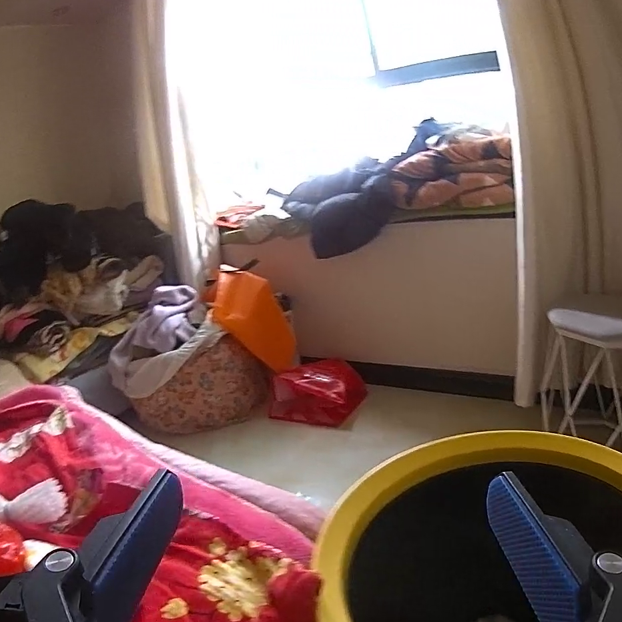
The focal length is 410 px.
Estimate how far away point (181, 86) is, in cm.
152.7
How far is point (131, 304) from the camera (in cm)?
168.8
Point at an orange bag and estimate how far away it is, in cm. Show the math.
Location: (247, 309)
Edge pixels: (217, 281), (295, 347)
Size in the image = sqrt((295 - 217)^2 + (347 - 281)^2) = 102 px
True size ≈ 40.4 cm
Distance = focal length * true size / size in the image = 410 * 40.4 / 102 = 162.4 cm
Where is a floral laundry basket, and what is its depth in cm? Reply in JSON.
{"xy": [221, 384], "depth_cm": 149.6}
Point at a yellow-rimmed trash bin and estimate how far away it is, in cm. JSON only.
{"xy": [410, 562], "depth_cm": 30.9}
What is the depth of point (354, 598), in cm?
24.5
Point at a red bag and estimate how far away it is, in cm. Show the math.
Location: (322, 393)
Edge pixels: (272, 387), (365, 396)
Size in the image = sqrt((365 - 272)^2 + (396 - 387)^2) = 93 px
True size ≈ 36.0 cm
Distance = focal length * true size / size in the image = 410 * 36.0 / 93 = 158.7 cm
